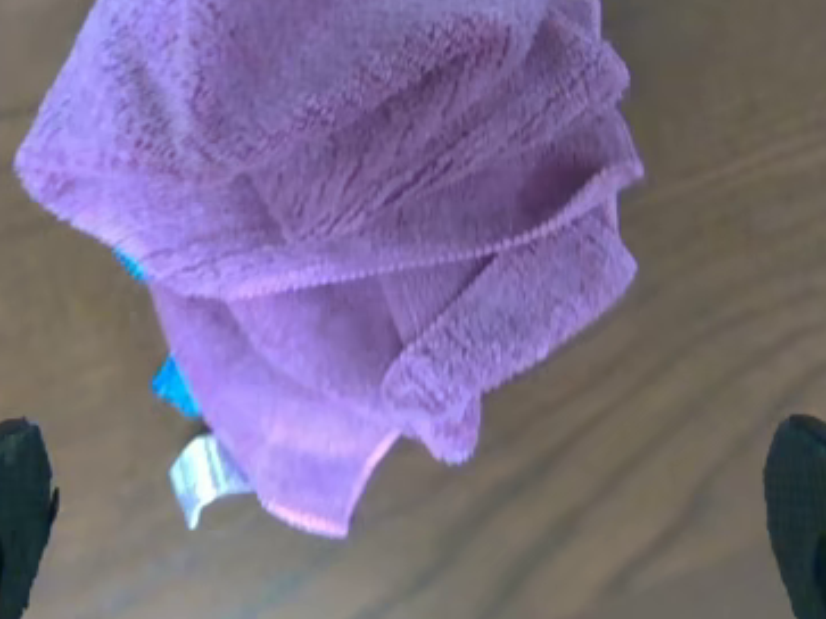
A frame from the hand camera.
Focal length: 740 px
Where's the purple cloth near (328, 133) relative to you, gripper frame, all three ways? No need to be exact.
2 centimetres to the left, 1 centimetre up, 12 centimetres forward.
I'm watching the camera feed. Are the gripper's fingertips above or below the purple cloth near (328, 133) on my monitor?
The gripper's fingertips appear below the purple cloth near (328, 133) in the image.
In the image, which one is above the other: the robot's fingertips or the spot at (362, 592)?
The robot's fingertips appear above the spot at (362, 592) in the image.
